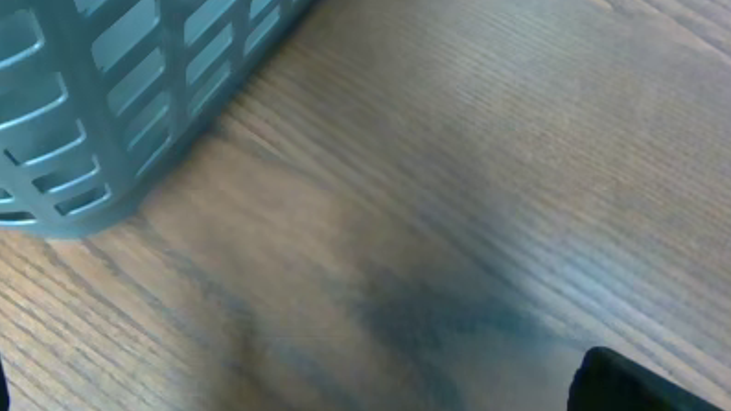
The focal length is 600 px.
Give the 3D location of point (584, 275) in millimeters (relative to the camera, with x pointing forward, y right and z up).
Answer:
(266, 90, -29)

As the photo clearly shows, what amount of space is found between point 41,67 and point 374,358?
0.16 m

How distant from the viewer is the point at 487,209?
272 mm

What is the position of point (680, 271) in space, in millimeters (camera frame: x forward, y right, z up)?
(275, 132, -27)

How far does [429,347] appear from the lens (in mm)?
242

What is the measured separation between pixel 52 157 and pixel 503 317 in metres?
0.18

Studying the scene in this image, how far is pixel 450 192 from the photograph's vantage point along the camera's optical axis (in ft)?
0.89

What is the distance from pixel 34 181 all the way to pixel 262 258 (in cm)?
9.9

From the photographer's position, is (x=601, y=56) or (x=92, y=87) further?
(x=601, y=56)

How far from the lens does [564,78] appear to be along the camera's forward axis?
310 mm

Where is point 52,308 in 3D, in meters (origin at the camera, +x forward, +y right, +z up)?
(0.221, -0.122, -0.041)

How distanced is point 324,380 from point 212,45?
0.13 meters

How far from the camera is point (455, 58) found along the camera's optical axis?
30.5cm

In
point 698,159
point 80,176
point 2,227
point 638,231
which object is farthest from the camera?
point 698,159

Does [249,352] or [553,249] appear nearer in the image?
[249,352]

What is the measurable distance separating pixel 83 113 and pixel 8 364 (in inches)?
4.85

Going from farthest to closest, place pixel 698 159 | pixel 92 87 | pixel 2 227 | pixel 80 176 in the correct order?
pixel 698 159 → pixel 2 227 → pixel 80 176 → pixel 92 87

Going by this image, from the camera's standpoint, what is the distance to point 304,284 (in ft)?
0.80

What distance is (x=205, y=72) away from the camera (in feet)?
0.68

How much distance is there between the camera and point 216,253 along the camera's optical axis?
0.24 meters

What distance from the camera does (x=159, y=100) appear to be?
0.602 ft

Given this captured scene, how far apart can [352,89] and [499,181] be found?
80mm
